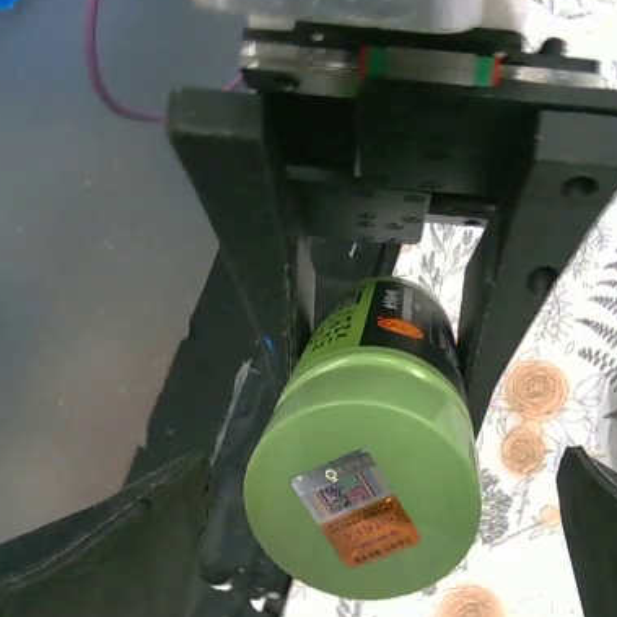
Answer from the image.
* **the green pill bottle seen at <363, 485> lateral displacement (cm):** 0.4 left
